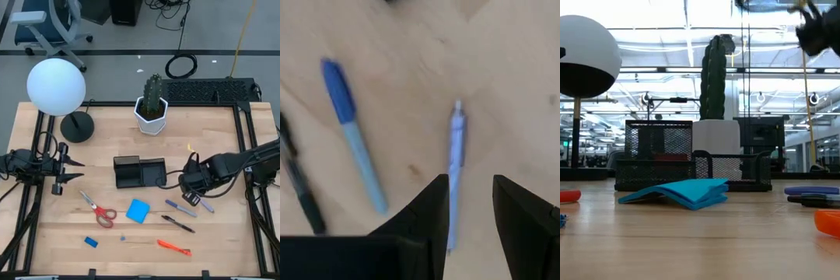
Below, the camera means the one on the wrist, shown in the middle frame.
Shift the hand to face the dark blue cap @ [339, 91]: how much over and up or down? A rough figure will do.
left: 94 millimetres, then up: 22 millimetres
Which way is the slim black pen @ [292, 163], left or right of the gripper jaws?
left
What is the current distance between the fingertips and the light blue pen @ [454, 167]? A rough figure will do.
111 millimetres
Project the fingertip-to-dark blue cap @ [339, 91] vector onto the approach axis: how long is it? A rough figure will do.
103 millimetres
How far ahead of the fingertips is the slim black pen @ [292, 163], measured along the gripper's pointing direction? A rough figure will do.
101 millimetres
